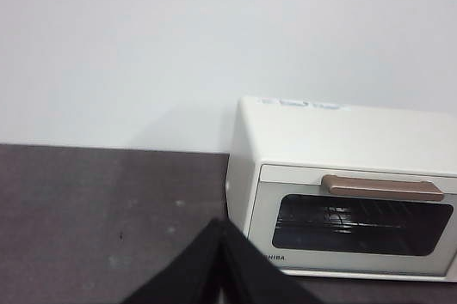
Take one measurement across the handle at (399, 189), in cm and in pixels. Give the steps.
Actual size: about 13.5 cm
Opposite edges: (322, 184), (442, 192)
Size in pixels = sqrt((442 - 322)^2 + (192 - 184)^2) = 120 px
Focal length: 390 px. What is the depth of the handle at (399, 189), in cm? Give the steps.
Distance = focal length * actual size / size in pixels = 390 * 13.5 / 120 = 43.9 cm
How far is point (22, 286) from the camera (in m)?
0.49
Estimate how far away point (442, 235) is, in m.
0.52
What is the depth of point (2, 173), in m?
0.70
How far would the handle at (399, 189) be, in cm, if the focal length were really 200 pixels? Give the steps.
Distance = focal length * actual size / size in pixels = 200 * 13.5 / 120 = 22.5 cm
